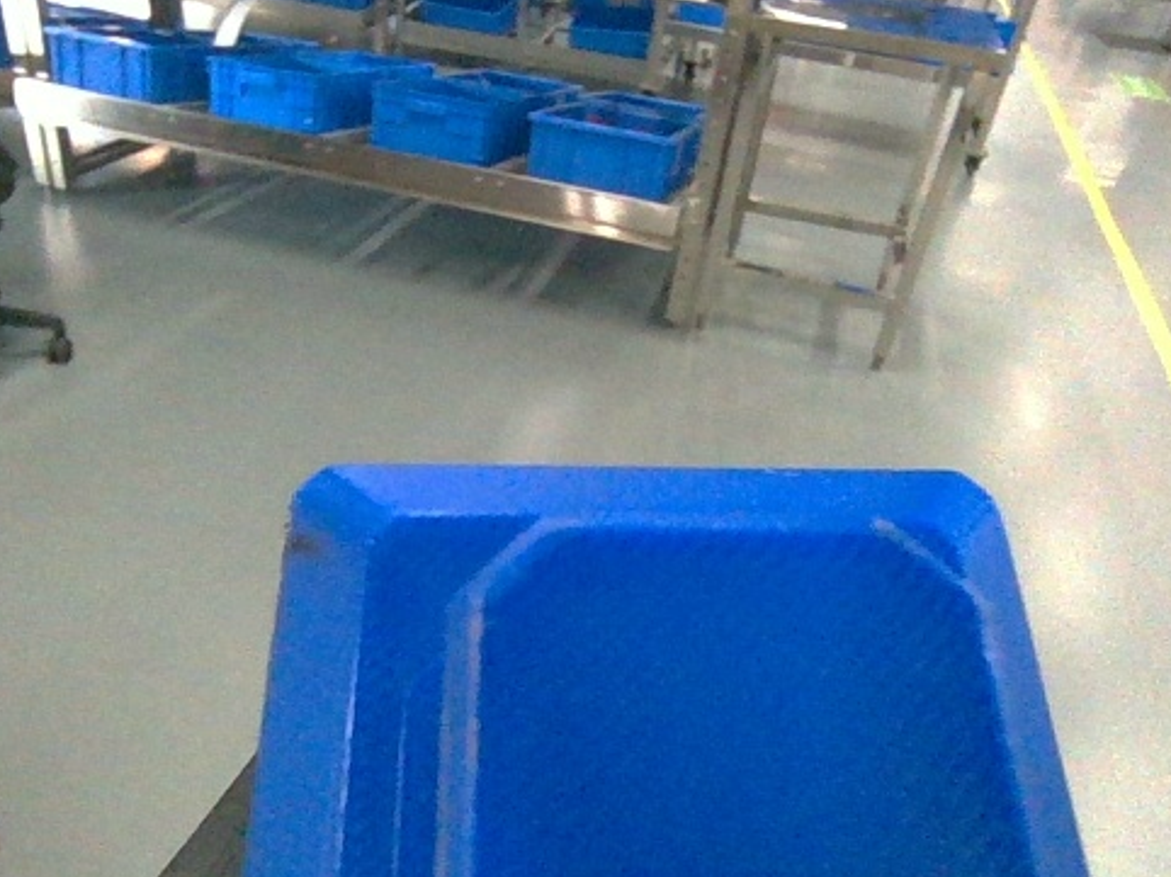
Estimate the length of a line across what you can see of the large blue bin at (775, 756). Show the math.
Actual size ≈ 5.0 cm
Endpoints: (261, 756), (1055, 756)
Apparent size = 1055 − 261 = 794 px
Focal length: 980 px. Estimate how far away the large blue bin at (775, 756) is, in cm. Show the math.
Distance = focal length × actual size ÷ apparent size = 980 × 5.0 ÷ 794 = 6.2 cm
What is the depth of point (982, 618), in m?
0.06
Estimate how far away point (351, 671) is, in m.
0.06
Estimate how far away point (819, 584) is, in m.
0.06
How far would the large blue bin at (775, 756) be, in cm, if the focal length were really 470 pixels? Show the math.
Distance = focal length × actual size ÷ apparent size = 470 × 5.0 ÷ 794 = 3.0 cm
